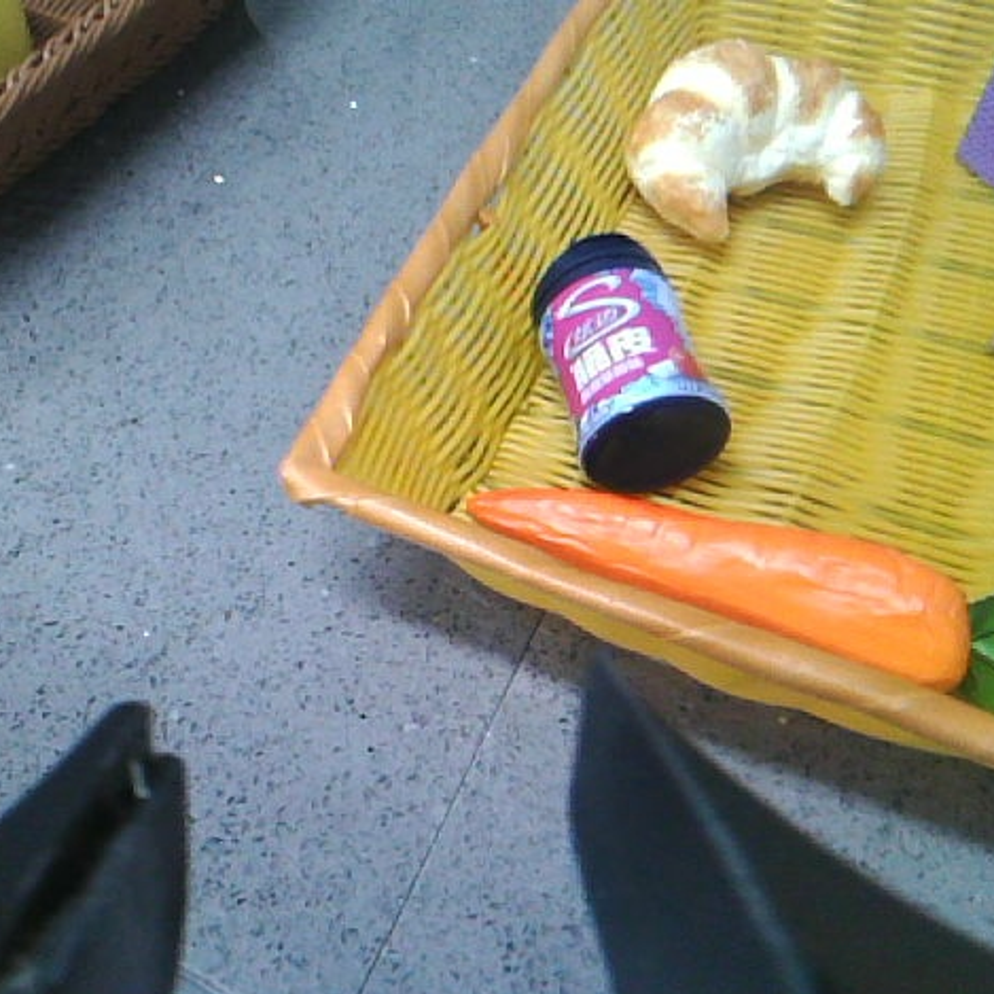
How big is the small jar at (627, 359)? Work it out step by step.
True span: about 8.9 cm
Opposite edges: (587, 237), (670, 485)
Span in pixels = sqrt((670 - 587)^2 + (485 - 237)^2) = 262 px
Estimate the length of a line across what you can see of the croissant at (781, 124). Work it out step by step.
True span: about 9.5 cm
Opposite edges: (627, 165), (865, 102)
Span in pixels = sqrt((865 - 627)^2 + (165 - 102)^2) = 246 px
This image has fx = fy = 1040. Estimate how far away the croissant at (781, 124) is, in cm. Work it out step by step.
Depth = focal length * true span / span in pixels = 1040 * 9.5 / 246 = 40.2 cm
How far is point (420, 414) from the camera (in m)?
0.330
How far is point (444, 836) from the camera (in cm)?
29.0
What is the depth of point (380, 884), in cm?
28.2
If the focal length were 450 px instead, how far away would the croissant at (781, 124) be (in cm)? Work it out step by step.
Depth = focal length * true span / span in pixels = 450 * 9.5 / 246 = 17.4 cm
